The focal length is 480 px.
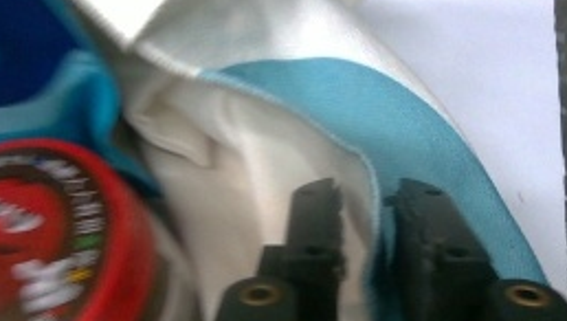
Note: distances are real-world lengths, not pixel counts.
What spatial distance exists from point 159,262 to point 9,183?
40 millimetres

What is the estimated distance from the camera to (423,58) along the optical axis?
218 millimetres

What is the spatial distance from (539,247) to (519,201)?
0.019 m

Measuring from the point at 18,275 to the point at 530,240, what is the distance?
160mm

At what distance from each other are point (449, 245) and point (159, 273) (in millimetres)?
77

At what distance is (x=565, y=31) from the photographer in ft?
3.341

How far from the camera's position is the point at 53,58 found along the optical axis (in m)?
0.127

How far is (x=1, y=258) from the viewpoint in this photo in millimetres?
107

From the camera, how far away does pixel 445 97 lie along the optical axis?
20.5cm

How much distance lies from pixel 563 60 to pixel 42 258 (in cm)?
111.0

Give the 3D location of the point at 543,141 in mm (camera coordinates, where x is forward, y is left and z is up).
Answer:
(187, -106, 8)

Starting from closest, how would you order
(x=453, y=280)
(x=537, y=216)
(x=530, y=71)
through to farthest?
(x=453, y=280), (x=537, y=216), (x=530, y=71)

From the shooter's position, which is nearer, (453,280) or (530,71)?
(453,280)

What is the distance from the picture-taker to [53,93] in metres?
0.132

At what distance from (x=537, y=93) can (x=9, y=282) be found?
0.200 m

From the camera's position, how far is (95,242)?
4.23 inches

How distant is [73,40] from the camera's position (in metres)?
0.128

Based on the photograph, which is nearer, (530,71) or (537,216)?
(537,216)

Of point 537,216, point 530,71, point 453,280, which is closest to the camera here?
point 453,280

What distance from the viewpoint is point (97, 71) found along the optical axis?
0.446ft

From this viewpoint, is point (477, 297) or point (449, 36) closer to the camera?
point (477, 297)

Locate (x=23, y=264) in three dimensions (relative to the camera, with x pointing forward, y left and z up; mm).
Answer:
(106, 56, -23)

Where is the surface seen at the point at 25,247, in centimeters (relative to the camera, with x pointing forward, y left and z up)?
(10.8, 5.7, -1.9)
